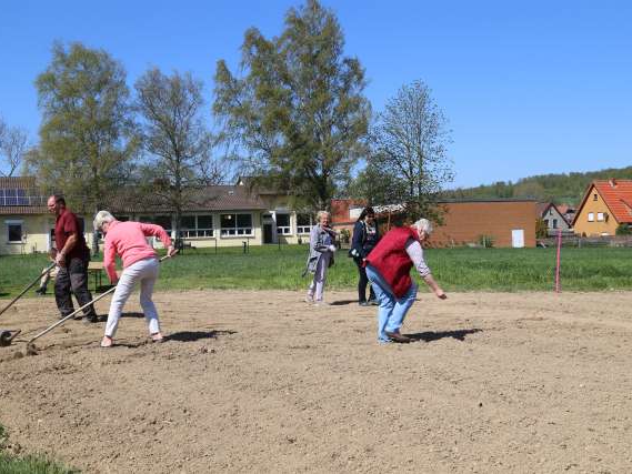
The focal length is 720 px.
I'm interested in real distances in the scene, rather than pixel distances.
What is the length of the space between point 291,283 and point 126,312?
23.2ft

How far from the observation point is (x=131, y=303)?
46.5 ft

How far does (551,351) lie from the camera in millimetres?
8250

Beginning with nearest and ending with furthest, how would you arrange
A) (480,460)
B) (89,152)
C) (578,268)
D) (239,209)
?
1. (480,460)
2. (578,268)
3. (89,152)
4. (239,209)

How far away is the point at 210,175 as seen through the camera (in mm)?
67219

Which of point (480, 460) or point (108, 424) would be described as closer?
point (480, 460)

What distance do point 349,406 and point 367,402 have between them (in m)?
0.19

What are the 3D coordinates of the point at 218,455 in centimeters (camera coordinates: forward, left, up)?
(516, 70, -156)

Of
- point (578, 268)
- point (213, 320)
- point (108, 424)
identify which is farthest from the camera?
point (578, 268)

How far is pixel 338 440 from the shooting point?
17.5 ft

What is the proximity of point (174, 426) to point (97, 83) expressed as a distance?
1996 inches

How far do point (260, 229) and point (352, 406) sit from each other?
62974 mm

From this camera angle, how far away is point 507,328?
9986 millimetres

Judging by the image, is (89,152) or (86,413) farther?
(89,152)

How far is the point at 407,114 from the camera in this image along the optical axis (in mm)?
51406

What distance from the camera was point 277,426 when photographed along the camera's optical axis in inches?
222

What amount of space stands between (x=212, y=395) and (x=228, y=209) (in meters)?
61.7

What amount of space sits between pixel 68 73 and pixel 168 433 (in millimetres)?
51123

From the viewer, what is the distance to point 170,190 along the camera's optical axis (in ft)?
187

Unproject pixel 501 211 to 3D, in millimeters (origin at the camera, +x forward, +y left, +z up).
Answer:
(66841, -17304, 2384)

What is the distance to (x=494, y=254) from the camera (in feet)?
126

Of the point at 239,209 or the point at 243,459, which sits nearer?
the point at 243,459

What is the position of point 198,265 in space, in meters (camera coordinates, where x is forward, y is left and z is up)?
(29.43, 4.79, -1.18)
